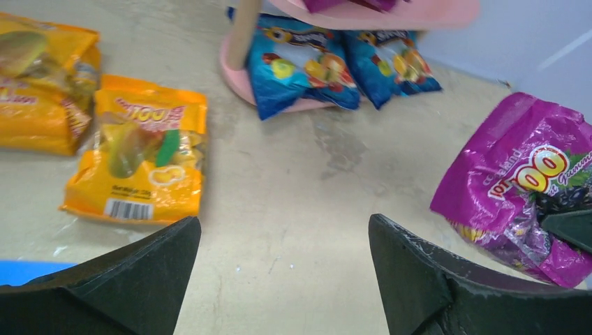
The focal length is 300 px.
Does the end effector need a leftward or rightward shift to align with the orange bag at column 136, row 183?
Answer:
Left
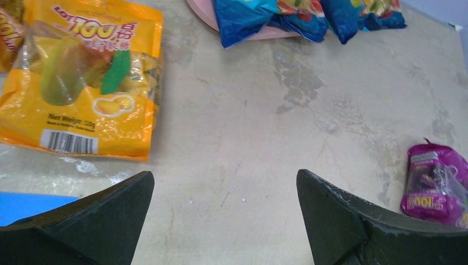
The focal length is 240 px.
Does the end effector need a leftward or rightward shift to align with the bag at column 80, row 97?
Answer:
Left
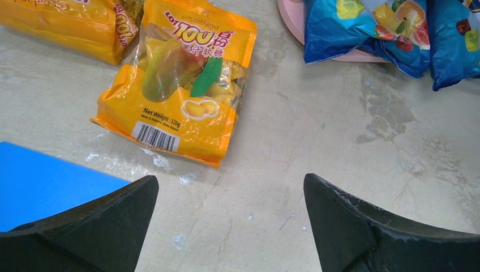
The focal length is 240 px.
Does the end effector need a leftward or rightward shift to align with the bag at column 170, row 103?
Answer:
Left
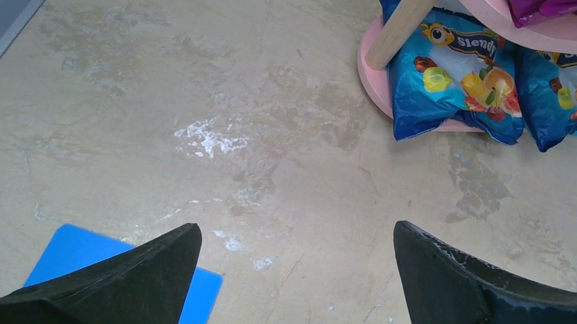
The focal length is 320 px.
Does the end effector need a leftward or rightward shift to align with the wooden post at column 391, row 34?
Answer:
Right
